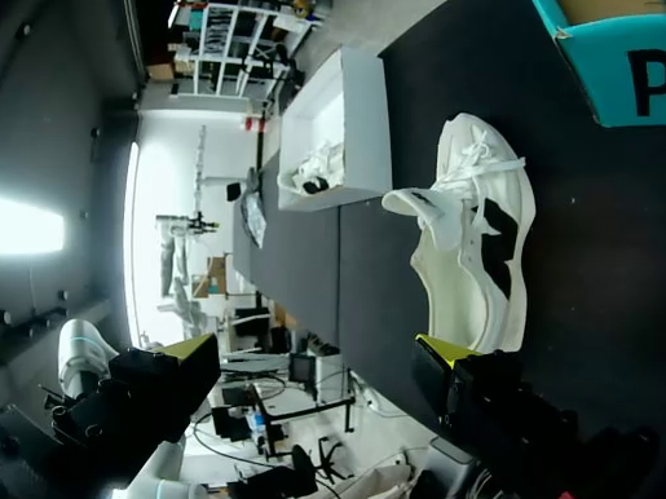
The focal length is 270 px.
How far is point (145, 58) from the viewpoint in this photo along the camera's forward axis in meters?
2.956

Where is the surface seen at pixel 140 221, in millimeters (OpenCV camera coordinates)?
(-3313, -465, 3870)

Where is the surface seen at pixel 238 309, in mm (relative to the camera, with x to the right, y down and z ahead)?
(-1626, 1051, 4481)

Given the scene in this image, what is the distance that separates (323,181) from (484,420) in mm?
561

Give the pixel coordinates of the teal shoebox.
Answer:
[613, 43]

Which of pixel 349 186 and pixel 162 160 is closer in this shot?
pixel 349 186

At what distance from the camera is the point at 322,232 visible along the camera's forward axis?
0.742m

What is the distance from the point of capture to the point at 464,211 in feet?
0.767

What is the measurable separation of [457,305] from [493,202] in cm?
11.2

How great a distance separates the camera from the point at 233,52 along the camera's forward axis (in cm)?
320.1

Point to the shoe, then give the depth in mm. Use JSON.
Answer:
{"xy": [471, 250], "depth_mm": 219}

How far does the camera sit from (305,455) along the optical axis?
2.052 metres

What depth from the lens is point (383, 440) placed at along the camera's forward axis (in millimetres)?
1625

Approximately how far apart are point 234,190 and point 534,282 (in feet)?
10.814

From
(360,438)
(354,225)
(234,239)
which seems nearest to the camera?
(354,225)

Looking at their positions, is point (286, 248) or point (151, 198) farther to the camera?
point (151, 198)

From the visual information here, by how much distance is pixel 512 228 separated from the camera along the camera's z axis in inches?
9.29

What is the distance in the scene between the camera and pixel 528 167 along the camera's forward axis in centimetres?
24.0

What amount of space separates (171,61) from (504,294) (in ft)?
16.574
